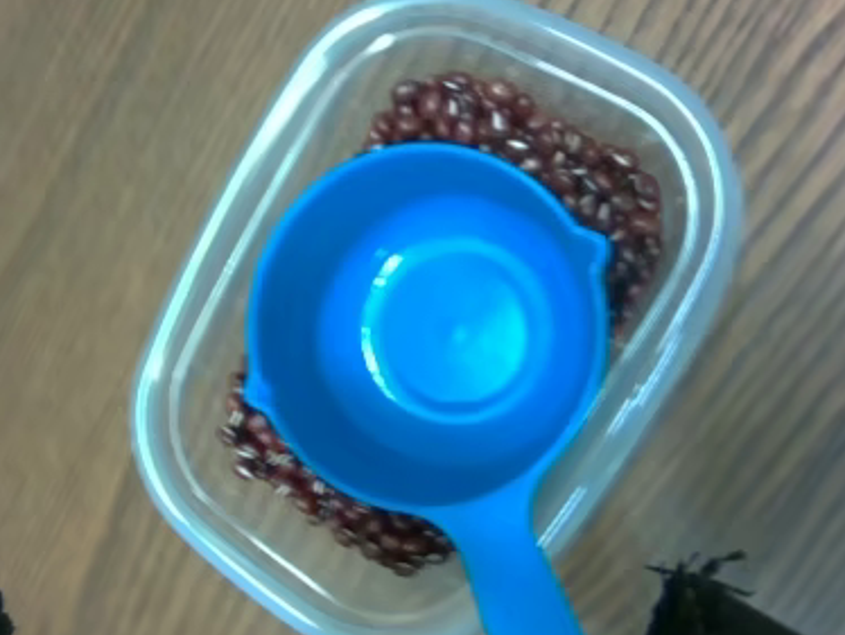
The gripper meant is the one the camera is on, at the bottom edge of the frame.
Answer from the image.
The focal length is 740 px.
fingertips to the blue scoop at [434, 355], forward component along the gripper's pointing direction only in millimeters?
116
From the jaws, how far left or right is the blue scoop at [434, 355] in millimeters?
30 to the right
